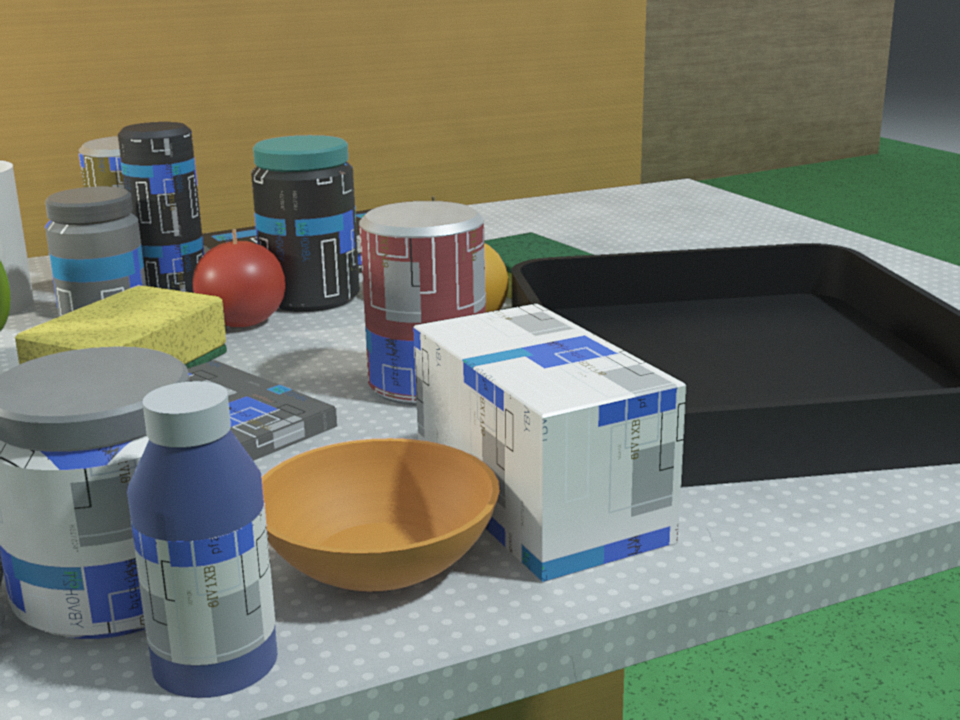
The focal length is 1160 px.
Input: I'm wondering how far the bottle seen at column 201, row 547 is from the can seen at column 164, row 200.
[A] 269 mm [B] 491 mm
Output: B
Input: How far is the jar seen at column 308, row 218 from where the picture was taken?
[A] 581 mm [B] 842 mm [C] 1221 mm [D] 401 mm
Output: B
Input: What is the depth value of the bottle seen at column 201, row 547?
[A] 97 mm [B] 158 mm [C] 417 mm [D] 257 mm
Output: C
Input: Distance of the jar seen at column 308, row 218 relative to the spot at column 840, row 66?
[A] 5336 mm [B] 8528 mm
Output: A
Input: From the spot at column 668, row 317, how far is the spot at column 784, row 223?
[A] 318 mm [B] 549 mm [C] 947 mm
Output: A
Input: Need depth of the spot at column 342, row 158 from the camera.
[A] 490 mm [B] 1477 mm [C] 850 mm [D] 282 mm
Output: C
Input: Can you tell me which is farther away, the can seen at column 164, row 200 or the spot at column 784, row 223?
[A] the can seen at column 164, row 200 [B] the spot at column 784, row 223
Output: B
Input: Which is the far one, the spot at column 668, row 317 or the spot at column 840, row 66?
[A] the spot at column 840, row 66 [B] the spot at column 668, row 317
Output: A
